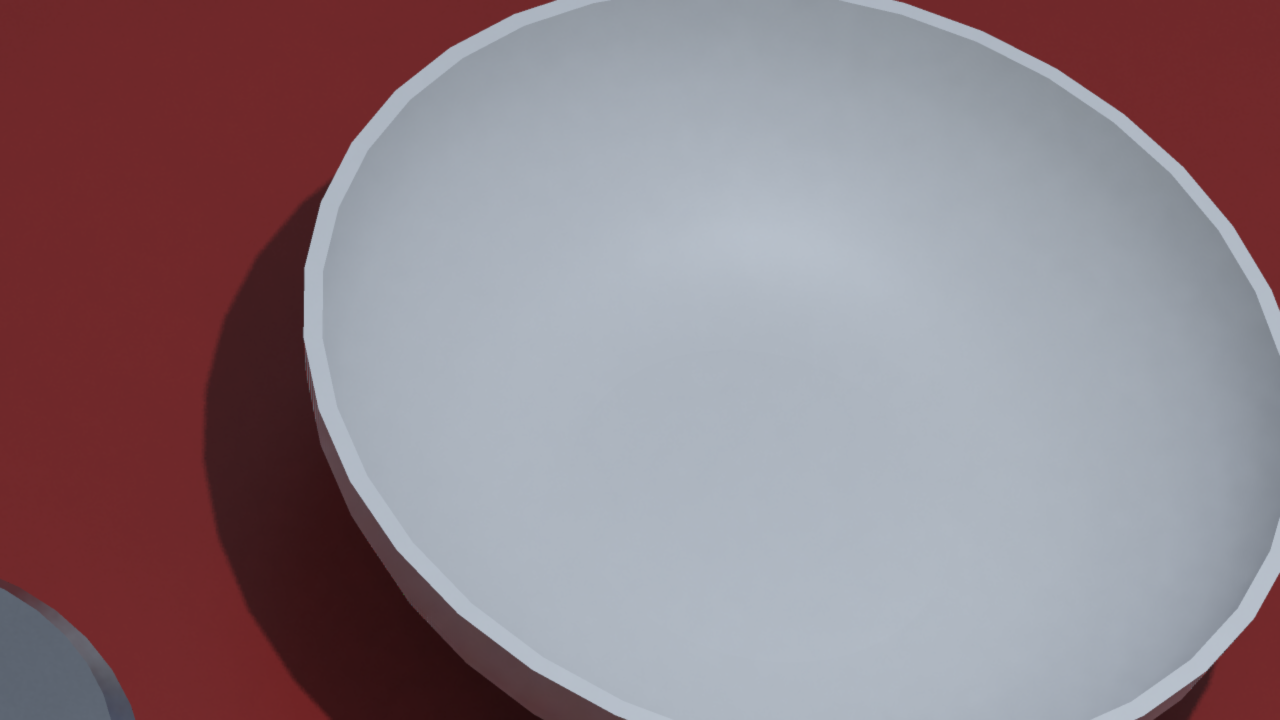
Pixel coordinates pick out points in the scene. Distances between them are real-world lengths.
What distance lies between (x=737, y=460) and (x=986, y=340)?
5.3cm

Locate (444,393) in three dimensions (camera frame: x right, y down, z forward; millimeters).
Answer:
(-33, 6, 733)

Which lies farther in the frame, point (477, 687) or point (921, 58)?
point (921, 58)

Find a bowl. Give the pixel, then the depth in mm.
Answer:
(794, 371), 759 mm

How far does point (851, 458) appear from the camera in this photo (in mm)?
749

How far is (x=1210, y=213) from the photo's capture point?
0.744 meters

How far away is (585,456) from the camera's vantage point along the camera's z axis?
2.423 feet

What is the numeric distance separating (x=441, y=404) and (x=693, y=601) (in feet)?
0.177

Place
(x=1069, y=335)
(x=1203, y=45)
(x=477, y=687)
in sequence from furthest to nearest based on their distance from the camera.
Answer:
1. (x=1203, y=45)
2. (x=1069, y=335)
3. (x=477, y=687)

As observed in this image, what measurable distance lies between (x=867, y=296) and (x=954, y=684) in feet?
0.268

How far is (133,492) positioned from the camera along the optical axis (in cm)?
72.2

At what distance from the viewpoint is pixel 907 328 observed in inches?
30.22

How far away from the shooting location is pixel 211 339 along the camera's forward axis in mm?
745

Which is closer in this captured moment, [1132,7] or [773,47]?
[773,47]

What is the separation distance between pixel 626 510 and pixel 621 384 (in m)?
0.027

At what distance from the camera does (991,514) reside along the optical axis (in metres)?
0.746

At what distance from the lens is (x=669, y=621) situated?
720 mm

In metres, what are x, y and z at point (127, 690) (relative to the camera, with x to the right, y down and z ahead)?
(-0.082, 0.053, 0.696)
